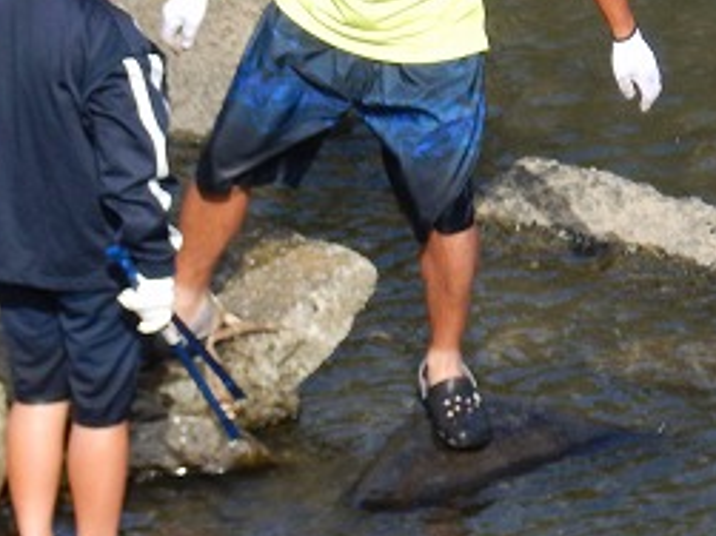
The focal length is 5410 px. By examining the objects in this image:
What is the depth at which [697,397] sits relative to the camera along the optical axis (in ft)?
51.7

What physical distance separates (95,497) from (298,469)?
1.79m

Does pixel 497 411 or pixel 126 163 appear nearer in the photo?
pixel 126 163

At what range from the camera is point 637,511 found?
571 inches

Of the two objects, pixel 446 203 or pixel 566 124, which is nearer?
pixel 446 203

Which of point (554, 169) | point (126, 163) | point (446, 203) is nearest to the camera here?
point (126, 163)

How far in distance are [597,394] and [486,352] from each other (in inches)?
25.3

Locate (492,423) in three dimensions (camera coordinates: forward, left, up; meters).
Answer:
(15.32, -0.38, -0.44)

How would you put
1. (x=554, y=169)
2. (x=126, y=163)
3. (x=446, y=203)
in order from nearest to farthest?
(x=126, y=163)
(x=446, y=203)
(x=554, y=169)

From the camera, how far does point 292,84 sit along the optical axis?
592 inches

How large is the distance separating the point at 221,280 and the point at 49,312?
3060 mm

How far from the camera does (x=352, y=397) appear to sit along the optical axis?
1598 cm

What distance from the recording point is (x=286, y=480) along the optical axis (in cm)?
1508

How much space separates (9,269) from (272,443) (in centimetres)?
261

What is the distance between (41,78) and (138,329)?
2.90 feet

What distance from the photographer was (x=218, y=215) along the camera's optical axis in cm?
1543

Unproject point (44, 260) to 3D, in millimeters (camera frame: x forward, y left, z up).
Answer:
(12957, 752, 17)

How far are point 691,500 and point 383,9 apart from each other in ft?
5.12

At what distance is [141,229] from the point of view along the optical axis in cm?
1266

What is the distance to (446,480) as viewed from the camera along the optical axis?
14.8 m

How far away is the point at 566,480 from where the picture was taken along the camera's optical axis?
14922 mm

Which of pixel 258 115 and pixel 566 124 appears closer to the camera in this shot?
pixel 258 115

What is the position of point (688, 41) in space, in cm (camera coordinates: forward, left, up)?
(2096, -128, 88)
